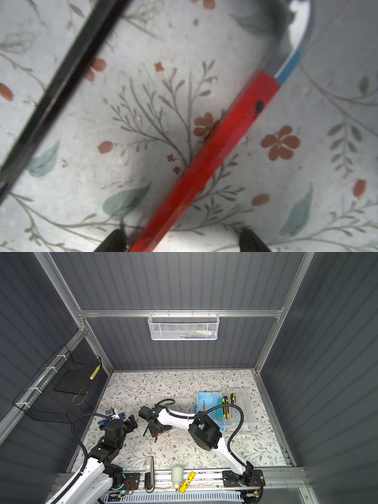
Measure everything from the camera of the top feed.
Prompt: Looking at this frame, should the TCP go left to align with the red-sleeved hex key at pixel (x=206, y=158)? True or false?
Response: false

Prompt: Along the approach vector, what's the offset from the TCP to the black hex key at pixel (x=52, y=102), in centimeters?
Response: approximately 1.4 cm

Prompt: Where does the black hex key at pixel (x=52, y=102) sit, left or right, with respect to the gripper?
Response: left

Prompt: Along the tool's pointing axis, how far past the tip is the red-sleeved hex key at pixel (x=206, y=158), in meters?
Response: approximately 0.005 m

